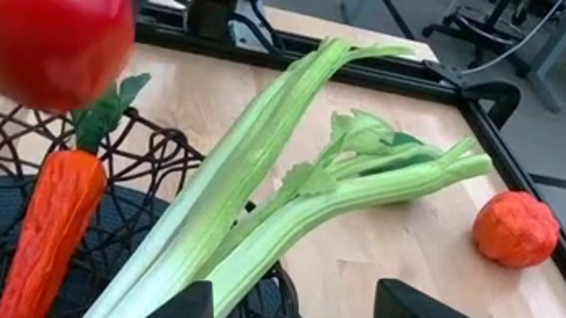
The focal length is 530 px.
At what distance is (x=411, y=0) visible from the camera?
11.472ft

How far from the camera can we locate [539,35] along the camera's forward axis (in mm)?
3324

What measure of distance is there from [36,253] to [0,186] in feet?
0.366

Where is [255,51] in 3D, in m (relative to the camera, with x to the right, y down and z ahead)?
(-0.036, -0.131, 0.662)

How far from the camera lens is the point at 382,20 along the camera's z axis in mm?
3206

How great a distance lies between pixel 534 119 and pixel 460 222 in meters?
2.572

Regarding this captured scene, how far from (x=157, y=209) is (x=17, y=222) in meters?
0.107

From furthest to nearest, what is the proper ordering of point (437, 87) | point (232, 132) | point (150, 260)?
point (437, 87)
point (232, 132)
point (150, 260)

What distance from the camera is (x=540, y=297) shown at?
0.504 m

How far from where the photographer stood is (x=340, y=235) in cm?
48.1

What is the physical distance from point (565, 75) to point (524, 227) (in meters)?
3.397

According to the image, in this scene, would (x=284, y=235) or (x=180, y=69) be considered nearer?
(x=284, y=235)

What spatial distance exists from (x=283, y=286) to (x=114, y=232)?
15.8cm

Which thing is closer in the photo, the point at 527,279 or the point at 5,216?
the point at 5,216

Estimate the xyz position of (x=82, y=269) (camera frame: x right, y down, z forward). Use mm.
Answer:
(-141, 78, 355)

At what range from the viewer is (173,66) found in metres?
0.612

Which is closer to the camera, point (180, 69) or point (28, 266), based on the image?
point (28, 266)

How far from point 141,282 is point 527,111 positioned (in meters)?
2.986

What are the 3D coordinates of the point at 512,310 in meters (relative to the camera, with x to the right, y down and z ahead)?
(0.205, 0.136, 0.478)

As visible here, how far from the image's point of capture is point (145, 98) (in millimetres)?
545

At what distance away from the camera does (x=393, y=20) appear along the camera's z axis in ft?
10.610

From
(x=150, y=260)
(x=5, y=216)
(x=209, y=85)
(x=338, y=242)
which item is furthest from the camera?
(x=209, y=85)

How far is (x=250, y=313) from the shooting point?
28.0 centimetres
